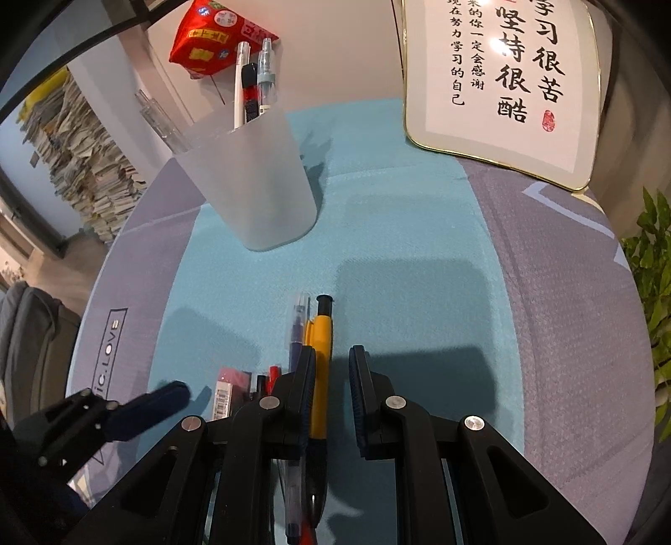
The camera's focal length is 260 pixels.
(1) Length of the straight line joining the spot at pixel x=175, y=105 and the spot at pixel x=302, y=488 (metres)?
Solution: Roughly 0.759 m.
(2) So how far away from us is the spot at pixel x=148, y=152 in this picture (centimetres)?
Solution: Roughly 50.8 cm.
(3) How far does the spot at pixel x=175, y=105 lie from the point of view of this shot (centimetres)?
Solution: Roughly 44.1 cm.
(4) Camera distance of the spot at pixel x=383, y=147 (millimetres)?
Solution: Roughly 220 mm.
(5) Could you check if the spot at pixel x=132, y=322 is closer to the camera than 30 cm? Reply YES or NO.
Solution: YES.
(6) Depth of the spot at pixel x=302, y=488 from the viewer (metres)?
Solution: Roughly 0.098 m.
